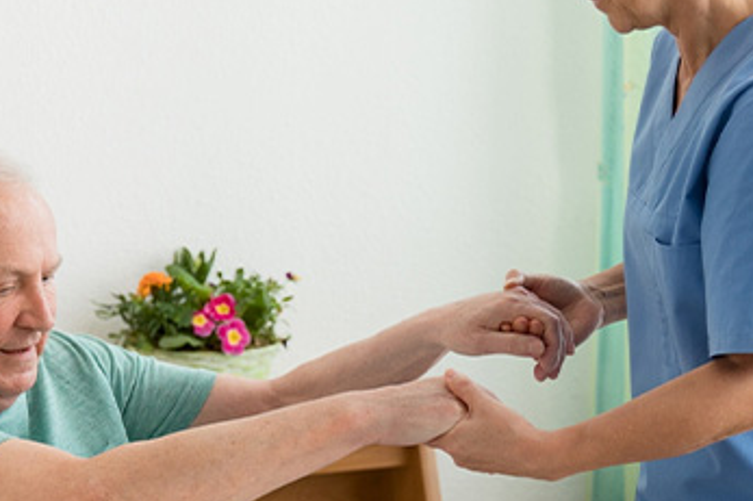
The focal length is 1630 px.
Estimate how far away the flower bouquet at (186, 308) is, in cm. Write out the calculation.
Edge pixels: (101, 311), (288, 337)
Physical size ≈ 30.8 cm
Size in the image = sqrt((288 - 101)^2 + (337 - 311)^2) = 189 px
Distance from the camera = focal length * physical size / size in the image = 1630 * 30.8 / 189 = 265.6 cm
